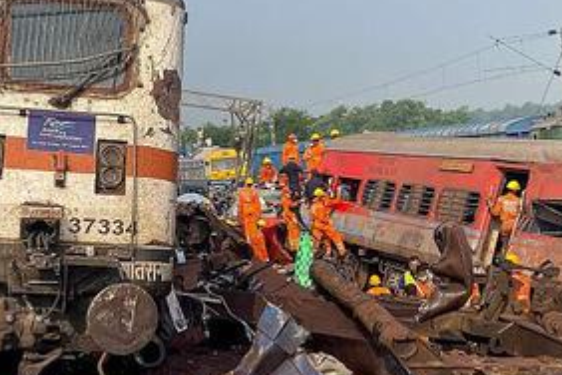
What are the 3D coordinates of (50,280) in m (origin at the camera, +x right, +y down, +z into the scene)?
(-1.41, 0.57, 5.68)

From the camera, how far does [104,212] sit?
585cm

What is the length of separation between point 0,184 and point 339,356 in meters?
2.69

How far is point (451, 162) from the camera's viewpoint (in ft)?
50.6

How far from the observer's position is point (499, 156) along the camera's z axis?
47.2 feet

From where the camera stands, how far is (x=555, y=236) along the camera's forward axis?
12.3m

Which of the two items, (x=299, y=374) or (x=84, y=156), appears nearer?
(x=299, y=374)

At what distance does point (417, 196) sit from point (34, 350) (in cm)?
1111

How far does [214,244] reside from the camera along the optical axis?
40.4 ft

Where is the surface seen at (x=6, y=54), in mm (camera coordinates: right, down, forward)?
(-1761, -852, 5953)

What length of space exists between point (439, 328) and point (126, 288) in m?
2.91

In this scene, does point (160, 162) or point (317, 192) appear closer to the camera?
point (160, 162)

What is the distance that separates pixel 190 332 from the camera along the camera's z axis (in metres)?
8.51

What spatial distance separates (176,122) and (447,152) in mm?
10302

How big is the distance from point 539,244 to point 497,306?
4.95m

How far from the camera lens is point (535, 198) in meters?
13.0

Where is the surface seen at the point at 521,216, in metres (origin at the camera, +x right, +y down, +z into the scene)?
(3.47, 0.42, 13.20)

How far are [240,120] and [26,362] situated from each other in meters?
28.4

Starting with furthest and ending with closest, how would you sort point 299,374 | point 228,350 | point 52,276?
point 228,350 > point 52,276 > point 299,374

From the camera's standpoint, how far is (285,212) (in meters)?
15.4

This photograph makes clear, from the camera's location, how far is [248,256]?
1299 cm

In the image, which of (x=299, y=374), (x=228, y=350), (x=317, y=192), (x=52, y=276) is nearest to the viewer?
(x=299, y=374)

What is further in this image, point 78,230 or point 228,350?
point 228,350
